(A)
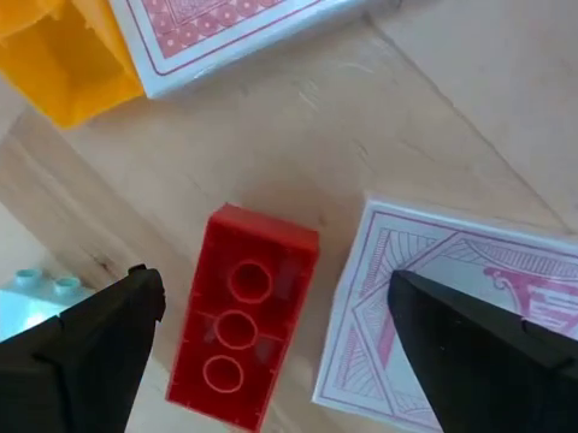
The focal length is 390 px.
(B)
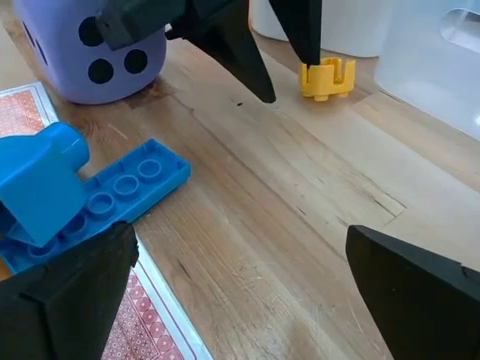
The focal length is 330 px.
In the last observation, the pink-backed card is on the left.
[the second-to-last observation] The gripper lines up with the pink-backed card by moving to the right.
